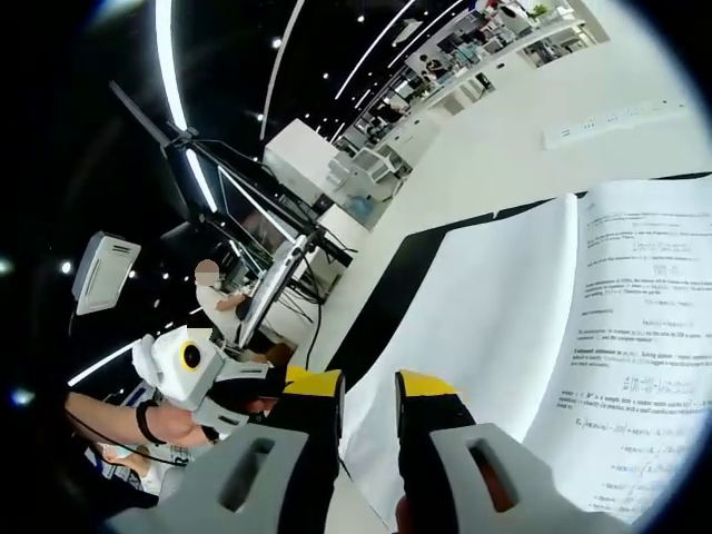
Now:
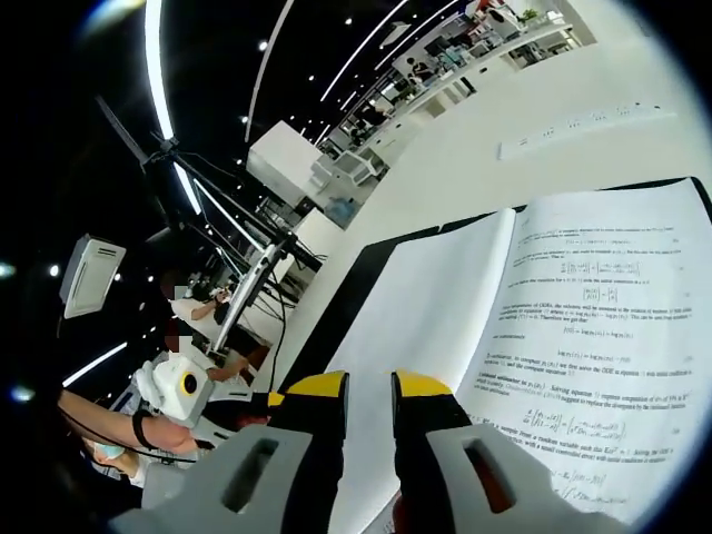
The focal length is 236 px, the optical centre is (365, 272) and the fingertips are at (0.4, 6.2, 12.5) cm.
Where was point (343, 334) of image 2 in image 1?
[394, 327]
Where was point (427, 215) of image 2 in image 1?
[476, 203]
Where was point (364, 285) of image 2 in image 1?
[413, 274]
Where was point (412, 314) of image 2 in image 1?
[482, 299]
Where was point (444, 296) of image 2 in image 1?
[517, 279]
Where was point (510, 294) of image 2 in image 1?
[590, 272]
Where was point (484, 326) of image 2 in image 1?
[570, 305]
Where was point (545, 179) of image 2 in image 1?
[596, 168]
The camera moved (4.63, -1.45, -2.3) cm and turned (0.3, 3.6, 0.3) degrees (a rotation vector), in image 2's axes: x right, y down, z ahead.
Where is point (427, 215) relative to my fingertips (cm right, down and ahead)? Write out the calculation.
Same point in image 1: (476, 203)
Lens distortion: too large to triangulate
Estimated depth ≈ 32.1 cm
Right of the camera ≈ 8.9 cm
Down from the camera ≈ -8.1 cm
From the fingertips = (right, down, depth) − fingertips = (8.9, -8.1, 32.1) − (0.4, 6.2, 12.5) = (8.5, -14.3, 19.6) cm
Between the fingers? no
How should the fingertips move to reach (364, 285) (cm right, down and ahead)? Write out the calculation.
Same point in image 1: (413, 274)
Lens distortion: small
Corrected for the turn = (413, 274) rotated by (-0.3, -3.6, -0.3) degrees = (398, 275)
Shift in x = 398 − 364 = 34 px
Pixels from centre = 398 − 365 = 33 px
Depth = (focal length × move right − pixels from centre × move ahead) / shift = (236 × 4.63 − 33 × (-2.3)) / 34 = (1092.68 − (-75.9)) / 34 = 1168.58 / 34 = 34.4 cm
Right of the camera = (x − centre x) × depth / focal length = (364 − 365) × 34.4 / 236 = -0.1 cm
Down from the camera = (y − centre y) × depth / focal length = (285 − 272) × 34.4 / 236 = 1.9 cm
From the fingertips = (right, down, depth) − fingertips = (-0.1, 1.9, 34.4) − (0.4, 6.2, 12.5) = (-0.5, -4.3, 21.9) cm
Between the fingers? no
